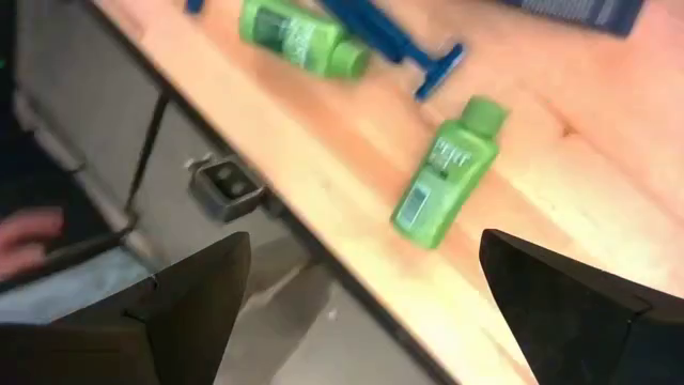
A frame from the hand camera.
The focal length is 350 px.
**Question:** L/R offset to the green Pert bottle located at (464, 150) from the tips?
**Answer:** Right 60 mm.

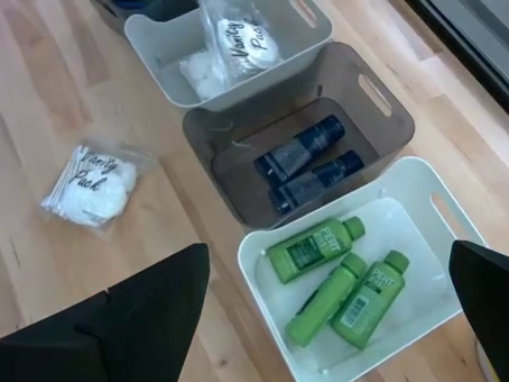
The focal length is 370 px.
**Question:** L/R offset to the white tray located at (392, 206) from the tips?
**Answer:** Right 88 mm.

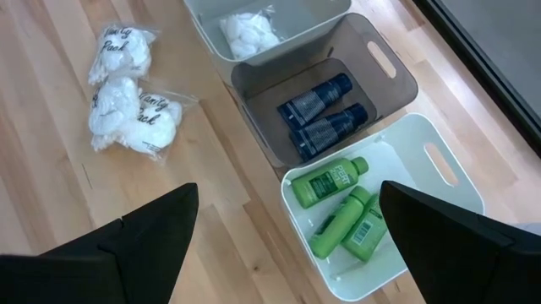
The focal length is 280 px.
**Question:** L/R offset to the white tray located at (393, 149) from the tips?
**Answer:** Right 162 mm.

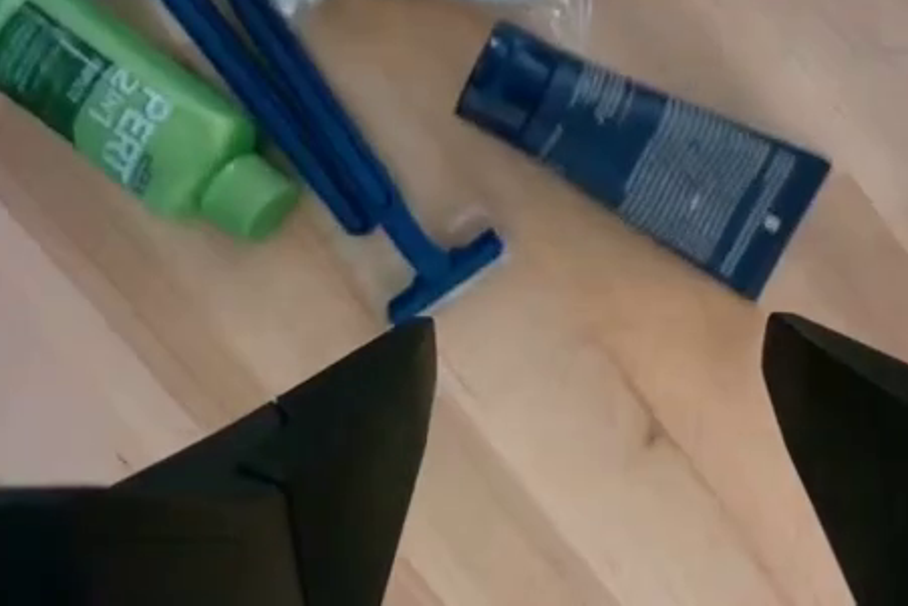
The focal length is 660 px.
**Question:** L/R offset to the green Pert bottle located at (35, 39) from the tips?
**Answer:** Left 147 mm.

